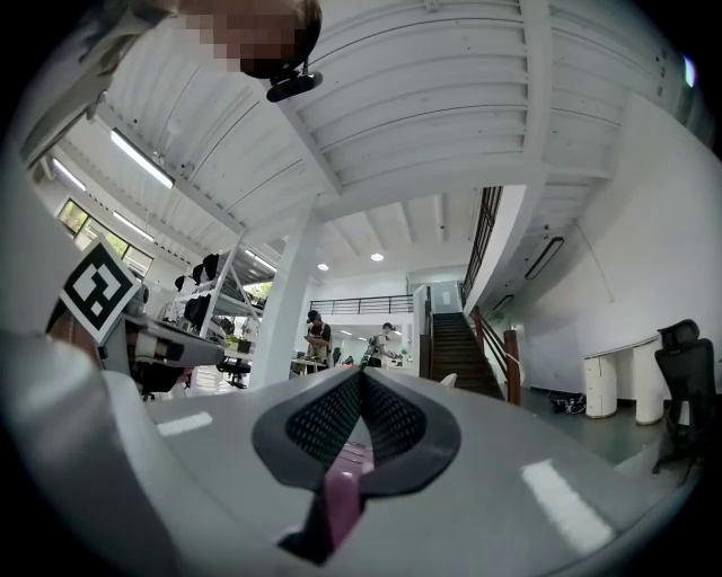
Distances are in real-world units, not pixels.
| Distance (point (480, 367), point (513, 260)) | 2.3 m |
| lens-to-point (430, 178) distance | 1.3 m |
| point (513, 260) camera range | 2.5 m |
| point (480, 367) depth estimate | 3.0 m |
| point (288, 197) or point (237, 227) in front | Point (288, 197) |
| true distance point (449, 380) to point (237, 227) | 3.4 m |
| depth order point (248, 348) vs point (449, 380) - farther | Point (248, 348) |
